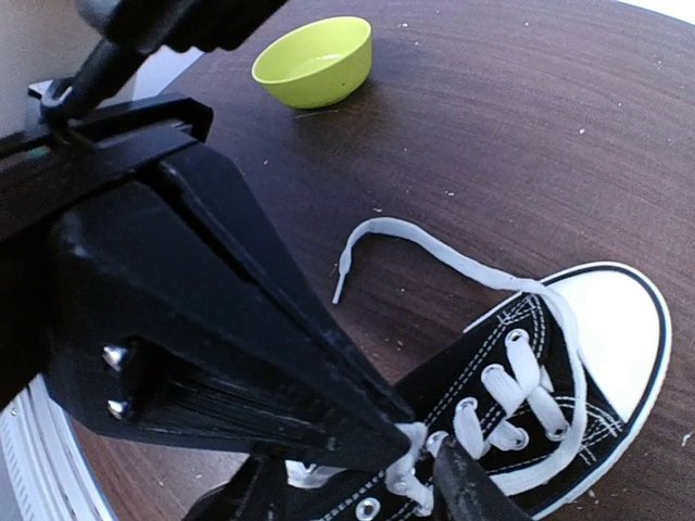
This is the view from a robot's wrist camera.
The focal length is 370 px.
Operator check: the lime green bowl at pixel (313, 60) left or right of TCP?
=> Left, I think.
In the eye-in-hand camera, how far vertically is the lime green bowl from the gripper's approach line?
=> Move 13.7 centimeters up.
how far is the lime green bowl in front of gripper along the direction its pointing
=> Something like 32.5 centimeters.
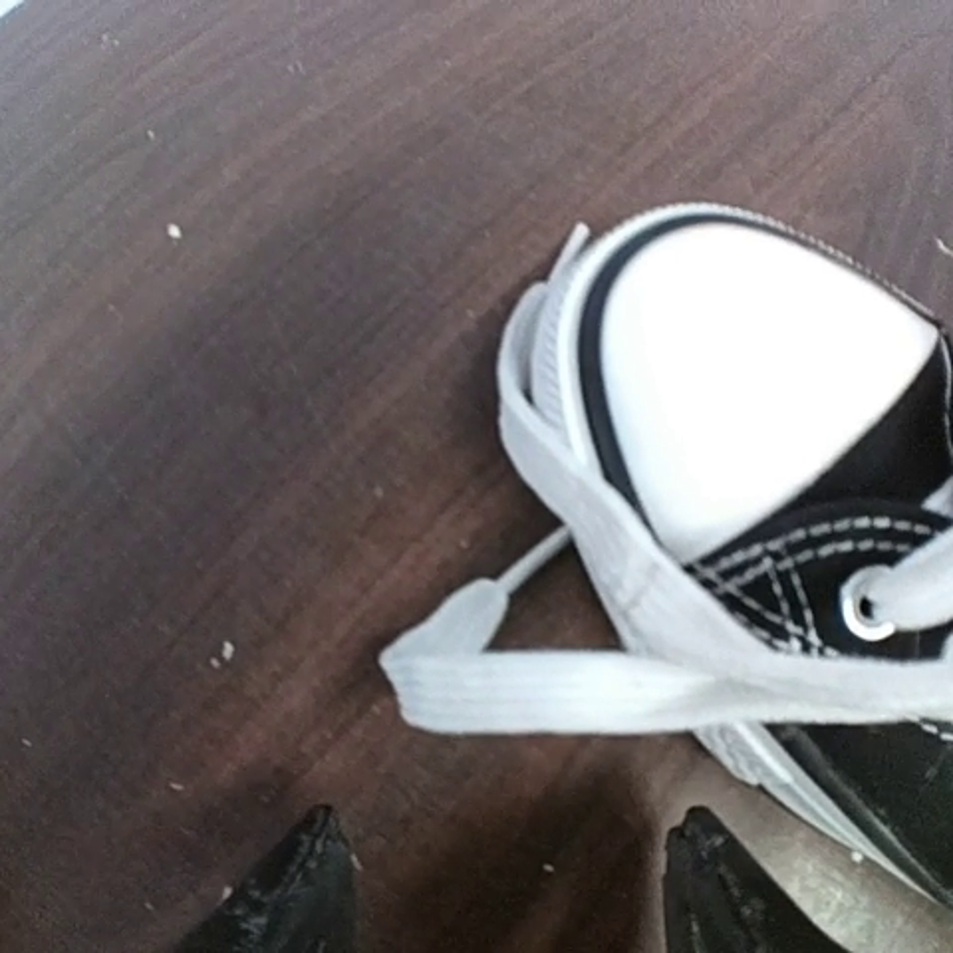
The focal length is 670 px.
Operator check: the white toe cap at pixel (753, 378) left or right of TCP?
=> Right, I think.
In the eye-in-hand camera, how far vertically is the white toe cap at pixel (753, 378) from the gripper's approach line?
=> Move 6.4 centimeters up.
how far is the white toe cap at pixel (753, 378) in front of gripper along the direction its pointing
=> Something like 2.8 centimeters.
